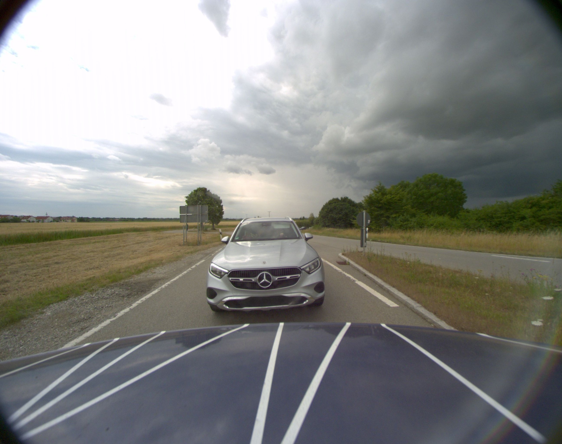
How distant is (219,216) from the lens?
4385 cm

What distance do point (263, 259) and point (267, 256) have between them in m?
0.06

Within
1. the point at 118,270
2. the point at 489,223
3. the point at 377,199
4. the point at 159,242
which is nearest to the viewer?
the point at 118,270

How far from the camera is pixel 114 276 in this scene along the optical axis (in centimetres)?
654

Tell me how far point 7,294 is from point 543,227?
2970cm

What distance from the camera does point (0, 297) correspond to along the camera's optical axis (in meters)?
4.73

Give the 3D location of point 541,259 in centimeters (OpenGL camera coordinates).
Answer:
(1099, -149, -835)

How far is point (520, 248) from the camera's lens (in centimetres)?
1038

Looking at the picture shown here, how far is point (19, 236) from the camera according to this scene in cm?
1603

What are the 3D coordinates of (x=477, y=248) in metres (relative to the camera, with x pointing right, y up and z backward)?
(11.57, -1.43, -11.69)

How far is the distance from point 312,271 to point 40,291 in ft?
24.3

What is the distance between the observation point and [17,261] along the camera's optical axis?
373 inches

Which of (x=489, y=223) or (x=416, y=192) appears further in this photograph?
(x=416, y=192)

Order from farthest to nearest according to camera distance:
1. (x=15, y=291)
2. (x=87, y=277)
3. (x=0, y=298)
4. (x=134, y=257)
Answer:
(x=134, y=257) > (x=87, y=277) > (x=15, y=291) > (x=0, y=298)

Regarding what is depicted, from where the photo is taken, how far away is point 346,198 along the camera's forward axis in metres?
51.7

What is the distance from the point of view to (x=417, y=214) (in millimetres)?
23405

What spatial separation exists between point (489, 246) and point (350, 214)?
29.4m

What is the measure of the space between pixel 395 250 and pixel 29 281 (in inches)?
594

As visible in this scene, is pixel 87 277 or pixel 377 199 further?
pixel 377 199

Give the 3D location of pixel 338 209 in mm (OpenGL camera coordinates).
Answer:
(11884, 3035, -41248)

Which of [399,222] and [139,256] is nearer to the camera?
[139,256]

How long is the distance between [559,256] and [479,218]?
12.1 meters

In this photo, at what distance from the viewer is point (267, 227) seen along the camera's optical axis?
4551 mm
